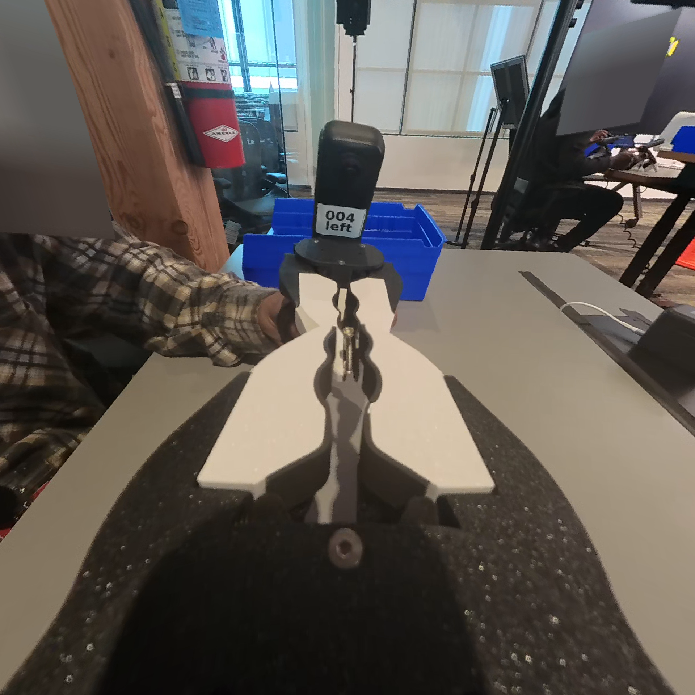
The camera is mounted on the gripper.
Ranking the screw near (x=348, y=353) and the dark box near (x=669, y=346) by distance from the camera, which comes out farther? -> the dark box
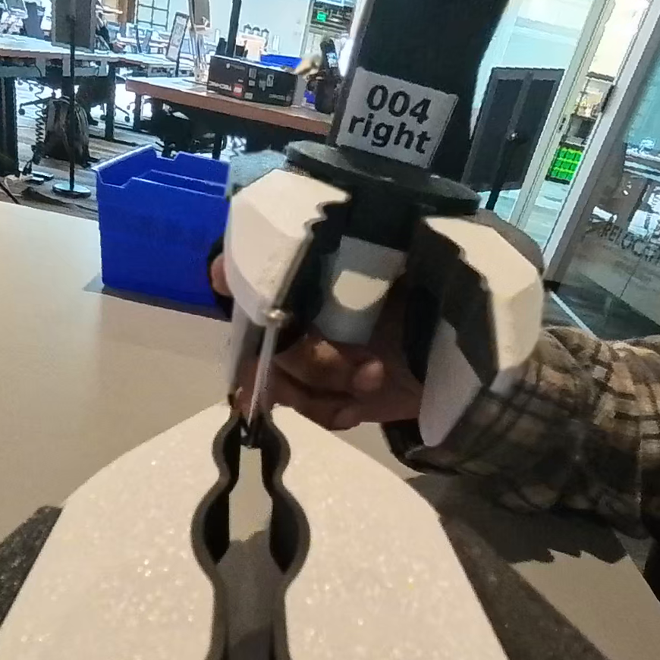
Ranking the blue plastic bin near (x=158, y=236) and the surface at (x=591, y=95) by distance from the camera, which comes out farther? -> the surface at (x=591, y=95)
